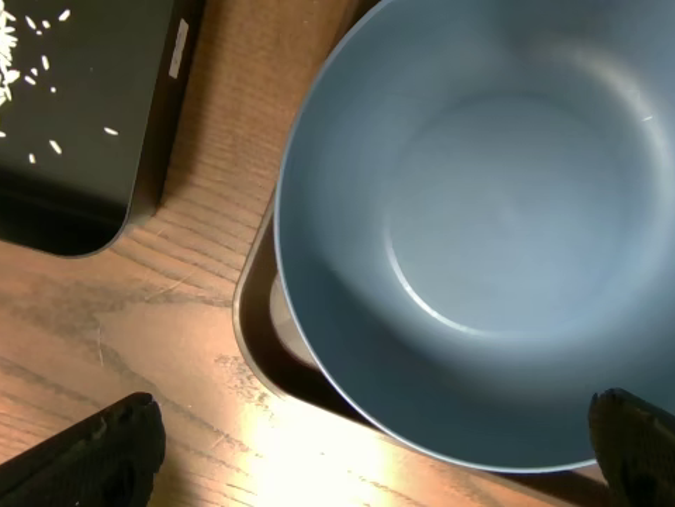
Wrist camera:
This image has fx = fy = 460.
what depth is pixel (94,309) at
Measure in m.
=> 0.236
So which is further, pixel (440,254) or pixel (312,309)?
=> pixel (440,254)
How far into the scene is pixel (307,483), counting from the camera? Measure in m.
=> 0.246
I'm checking: pixel (110,190) further than 0.49 m from the camera? True or false?
=> False
What's the as-the-crow-flies distance from pixel (440,254) to pixel (200,362)? Measure in m.
=> 0.133
